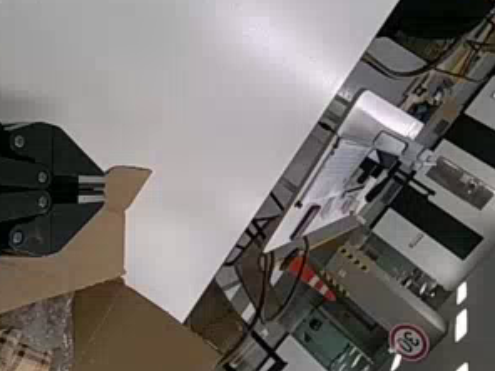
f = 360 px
How much distance separates the camera from the printed round sign? -> around 4.41 metres
narrower than 0.3 metres, the printed round sign? Write 1 for yes and 0 for no. -> 0
